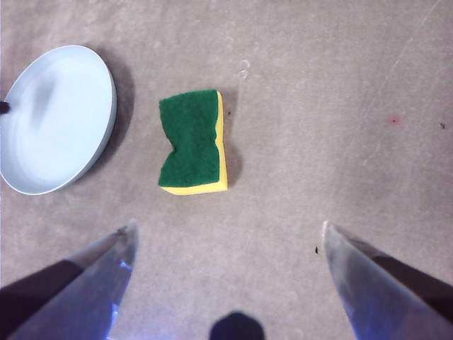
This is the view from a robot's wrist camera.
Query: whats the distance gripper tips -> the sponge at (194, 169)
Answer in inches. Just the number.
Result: 7.0
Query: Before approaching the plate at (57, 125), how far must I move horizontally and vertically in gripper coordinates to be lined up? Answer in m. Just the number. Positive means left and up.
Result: [0.232, -0.028]
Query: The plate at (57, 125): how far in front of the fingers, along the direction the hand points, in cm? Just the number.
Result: 30.5
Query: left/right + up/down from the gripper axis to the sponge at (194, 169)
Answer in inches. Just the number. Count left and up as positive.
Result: [1.4, -1.5]
